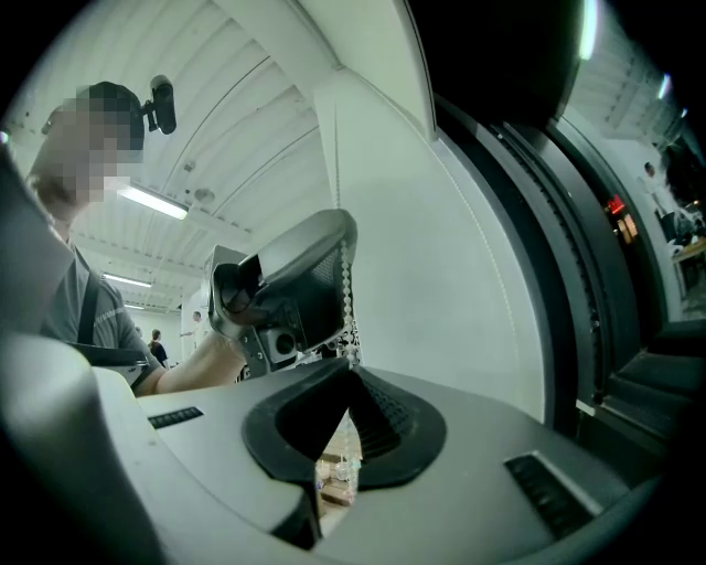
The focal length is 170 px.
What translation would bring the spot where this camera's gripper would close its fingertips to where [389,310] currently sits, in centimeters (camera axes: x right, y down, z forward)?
(6.2, -1.2, 11.8)

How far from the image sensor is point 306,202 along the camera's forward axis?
1.867 m

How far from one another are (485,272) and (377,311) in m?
0.156

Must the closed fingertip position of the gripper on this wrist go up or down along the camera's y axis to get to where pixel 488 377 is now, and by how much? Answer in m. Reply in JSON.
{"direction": "down", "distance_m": 0.068}

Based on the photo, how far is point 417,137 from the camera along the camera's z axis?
0.834ft

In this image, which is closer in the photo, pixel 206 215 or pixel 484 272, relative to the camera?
pixel 484 272

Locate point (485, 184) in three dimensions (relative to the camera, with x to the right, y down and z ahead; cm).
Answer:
(19.4, -13.8, 17.8)

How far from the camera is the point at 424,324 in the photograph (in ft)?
0.663

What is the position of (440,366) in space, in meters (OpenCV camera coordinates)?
(0.115, 0.109, 0.183)

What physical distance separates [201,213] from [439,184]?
8.001 ft

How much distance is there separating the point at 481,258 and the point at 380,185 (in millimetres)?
201

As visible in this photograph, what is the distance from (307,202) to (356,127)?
67.74 inches

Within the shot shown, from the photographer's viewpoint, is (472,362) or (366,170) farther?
(366,170)

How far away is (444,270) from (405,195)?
13.6 cm

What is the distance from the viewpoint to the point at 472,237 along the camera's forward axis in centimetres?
19.3

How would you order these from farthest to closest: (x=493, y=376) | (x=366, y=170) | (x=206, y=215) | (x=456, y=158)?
1. (x=206, y=215)
2. (x=366, y=170)
3. (x=456, y=158)
4. (x=493, y=376)

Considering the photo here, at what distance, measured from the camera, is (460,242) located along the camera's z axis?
0.653 feet

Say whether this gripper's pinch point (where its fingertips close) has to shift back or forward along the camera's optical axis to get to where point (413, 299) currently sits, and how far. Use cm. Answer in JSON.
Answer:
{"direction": "forward", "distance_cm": 10.8}

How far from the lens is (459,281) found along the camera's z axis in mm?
192

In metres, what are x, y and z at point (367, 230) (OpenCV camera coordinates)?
(0.028, -0.083, 0.261)

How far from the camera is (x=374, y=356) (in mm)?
222

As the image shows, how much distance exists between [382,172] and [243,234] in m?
2.510

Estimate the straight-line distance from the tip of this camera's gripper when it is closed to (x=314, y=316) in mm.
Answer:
55

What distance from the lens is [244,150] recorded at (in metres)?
1.096

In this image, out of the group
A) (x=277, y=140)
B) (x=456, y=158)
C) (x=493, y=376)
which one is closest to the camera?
(x=493, y=376)

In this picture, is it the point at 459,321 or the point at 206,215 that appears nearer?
the point at 459,321

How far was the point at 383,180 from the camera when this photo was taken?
267mm
